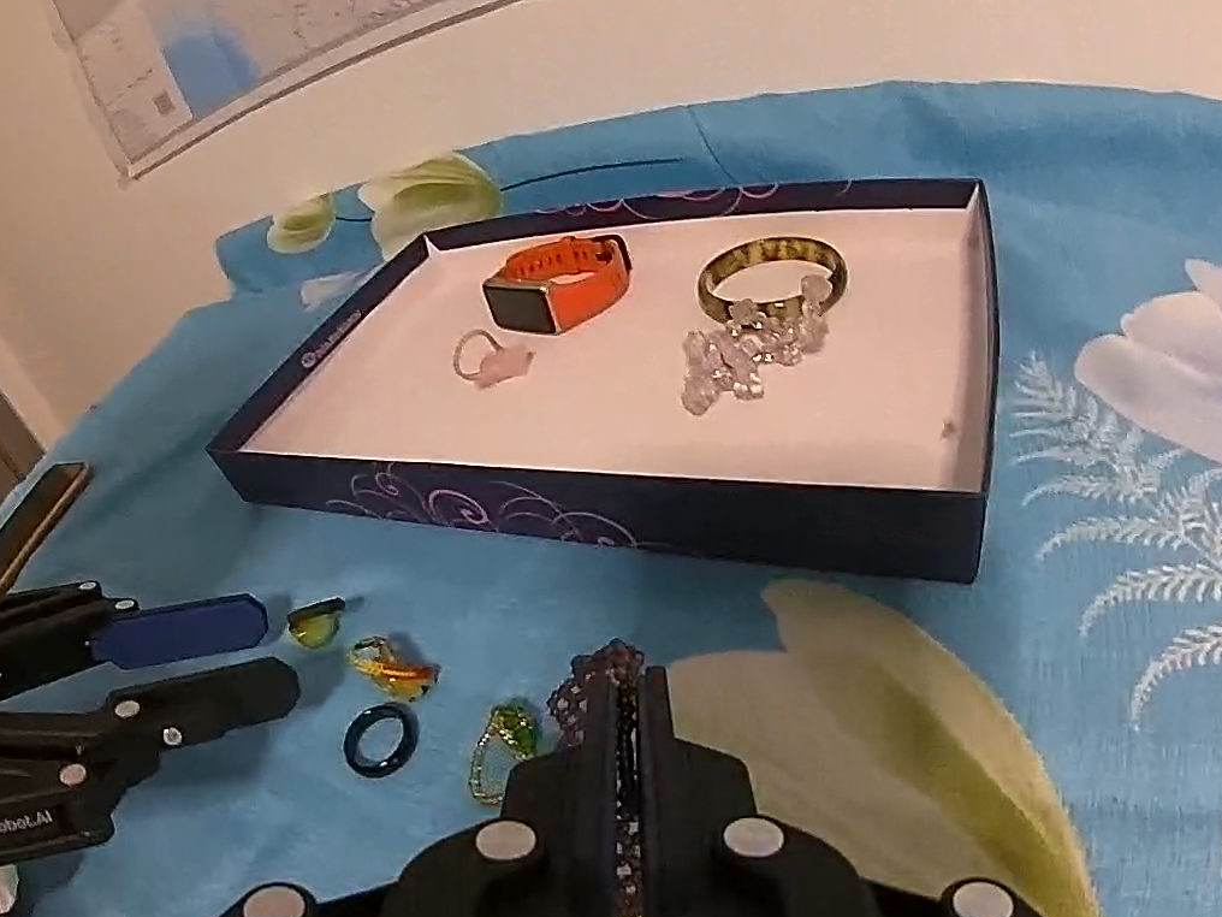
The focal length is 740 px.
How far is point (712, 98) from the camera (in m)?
0.38
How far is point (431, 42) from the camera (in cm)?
40.3
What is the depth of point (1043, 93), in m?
0.29
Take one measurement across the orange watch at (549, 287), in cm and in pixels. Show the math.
True size ≈ 6.7 cm
Edges: (489, 308), (630, 261)
Size in pixels = √((630 - 489)² + (308 - 261)²) = 149 px
